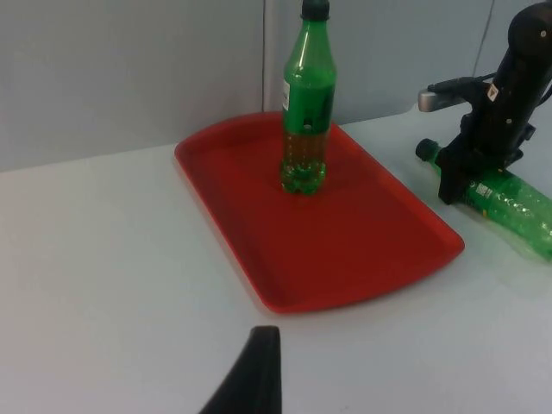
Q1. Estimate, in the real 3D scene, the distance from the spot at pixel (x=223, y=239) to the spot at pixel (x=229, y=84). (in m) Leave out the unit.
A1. 0.255

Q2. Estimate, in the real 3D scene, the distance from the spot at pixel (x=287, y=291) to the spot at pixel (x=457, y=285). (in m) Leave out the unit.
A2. 0.188

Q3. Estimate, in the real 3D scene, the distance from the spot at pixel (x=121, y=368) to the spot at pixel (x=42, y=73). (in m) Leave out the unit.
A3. 0.376

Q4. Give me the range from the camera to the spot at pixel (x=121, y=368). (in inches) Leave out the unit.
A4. 19.0

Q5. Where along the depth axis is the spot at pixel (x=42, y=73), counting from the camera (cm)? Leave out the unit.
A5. 64.2

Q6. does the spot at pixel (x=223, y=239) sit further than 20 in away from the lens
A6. yes

